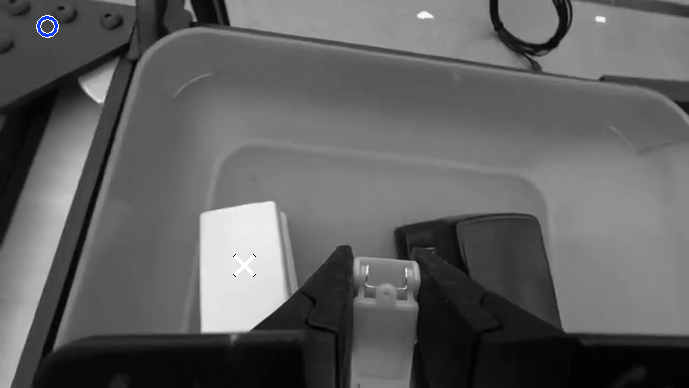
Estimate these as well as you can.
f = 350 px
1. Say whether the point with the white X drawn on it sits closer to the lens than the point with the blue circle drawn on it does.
Yep
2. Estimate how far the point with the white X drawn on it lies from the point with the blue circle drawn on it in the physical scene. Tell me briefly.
Roughly 14.3 cm.
